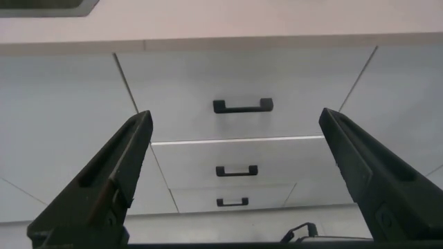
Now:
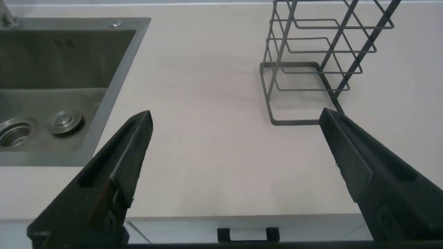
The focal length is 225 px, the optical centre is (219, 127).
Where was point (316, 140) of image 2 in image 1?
out of view
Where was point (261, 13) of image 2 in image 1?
out of view
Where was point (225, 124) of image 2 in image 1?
out of view
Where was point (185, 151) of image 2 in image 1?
out of view
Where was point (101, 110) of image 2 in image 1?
out of view
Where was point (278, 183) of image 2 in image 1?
[270, 9]
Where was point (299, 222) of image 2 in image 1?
[292, 46]
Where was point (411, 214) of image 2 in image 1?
on the gripper
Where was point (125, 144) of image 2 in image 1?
on the gripper
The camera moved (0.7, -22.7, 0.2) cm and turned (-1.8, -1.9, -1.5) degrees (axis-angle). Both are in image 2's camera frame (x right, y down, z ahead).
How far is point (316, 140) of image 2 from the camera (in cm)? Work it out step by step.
Same point in image 1: out of view, so can't triangulate
Depth ≈ 31.7 cm
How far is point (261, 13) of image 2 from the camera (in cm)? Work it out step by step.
Same point in image 1: out of view, so can't triangulate
Depth ≈ 58.8 cm
